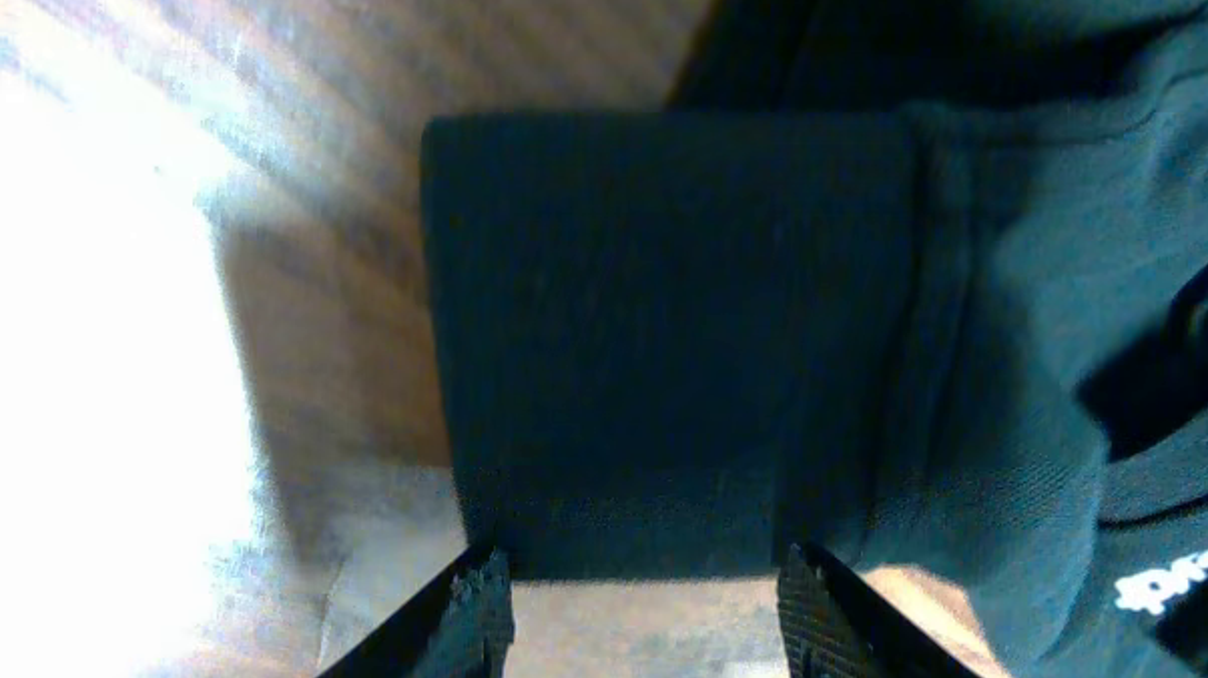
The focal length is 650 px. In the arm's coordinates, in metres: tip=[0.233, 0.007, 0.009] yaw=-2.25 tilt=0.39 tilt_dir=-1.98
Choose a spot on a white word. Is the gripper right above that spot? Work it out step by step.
White word: at (1152, 586)
Going straight down, the gripper lands at: (621, 542)
Gap right in the picture ≈ 0.106 m
Gap up in the picture ≈ -0.025 m
Picture right, in the arm's axes = (cos(yaw), sin(yaw)) = (cos(-2.25), sin(-2.25)) = (-0.628, -0.778)
Picture up, in the arm's axes = (-sin(yaw), cos(yaw)) = (0.778, -0.628)
Move = gap right × picture right + gap up × picture up = 0.106 × (-0.628, -0.778) + (-0.025) × (0.778, -0.628) = (-0.086, -0.067) m
Goal = tip + move = (0.233, 0.007) + (-0.086, -0.067) = (0.147, -0.060) m
Distance to move = √((-0.086)² + (-0.067)²) = 0.109 m
Lined up (within 0.02 m)? 0.109 ≥ 0.02, so no
